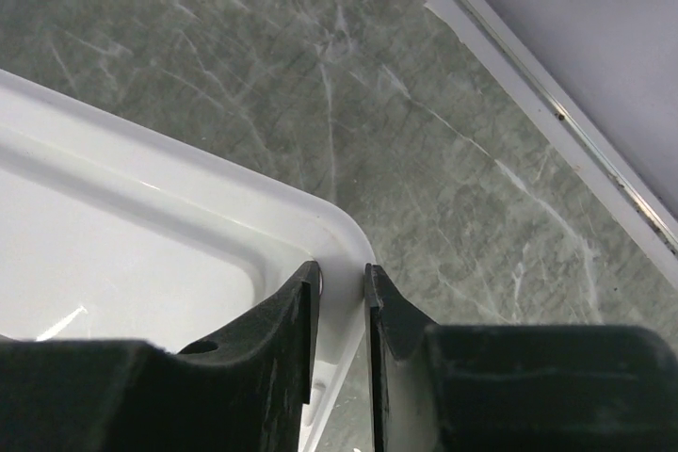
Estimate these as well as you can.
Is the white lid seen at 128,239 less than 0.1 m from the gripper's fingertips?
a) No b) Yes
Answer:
b
